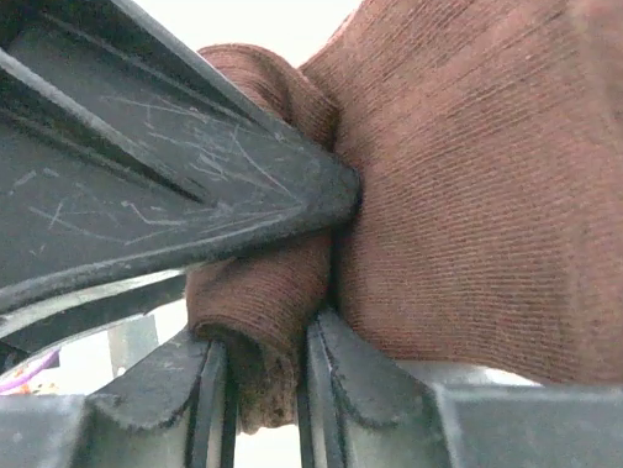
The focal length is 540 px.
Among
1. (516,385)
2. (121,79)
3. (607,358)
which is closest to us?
(516,385)

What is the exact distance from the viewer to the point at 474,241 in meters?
0.098

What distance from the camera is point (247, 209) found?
10.6 cm

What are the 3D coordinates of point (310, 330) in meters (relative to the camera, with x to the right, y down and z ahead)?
(0.000, 0.019, 0.108)

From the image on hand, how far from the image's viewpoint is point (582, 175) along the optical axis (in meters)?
0.083

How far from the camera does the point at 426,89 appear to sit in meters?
0.107

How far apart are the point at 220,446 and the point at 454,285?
2.03 inches

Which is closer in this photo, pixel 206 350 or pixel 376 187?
pixel 206 350

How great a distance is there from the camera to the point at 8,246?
8.4cm

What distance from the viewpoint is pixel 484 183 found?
3.80 inches

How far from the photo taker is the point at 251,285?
0.359 feet

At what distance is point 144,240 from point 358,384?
0.151 ft

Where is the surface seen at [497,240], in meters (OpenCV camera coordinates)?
(0.032, 0.001, 0.095)

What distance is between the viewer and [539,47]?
87mm

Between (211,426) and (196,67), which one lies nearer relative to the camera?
(211,426)

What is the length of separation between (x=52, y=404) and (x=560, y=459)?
0.031 meters

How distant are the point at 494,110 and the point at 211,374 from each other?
0.214 ft

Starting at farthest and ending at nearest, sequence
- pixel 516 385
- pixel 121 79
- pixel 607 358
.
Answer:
1. pixel 121 79
2. pixel 607 358
3. pixel 516 385

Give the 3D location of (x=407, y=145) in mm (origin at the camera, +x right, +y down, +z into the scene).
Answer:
(19, -18, 110)

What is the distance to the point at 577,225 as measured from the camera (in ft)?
0.276

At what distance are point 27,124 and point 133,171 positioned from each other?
20 millimetres
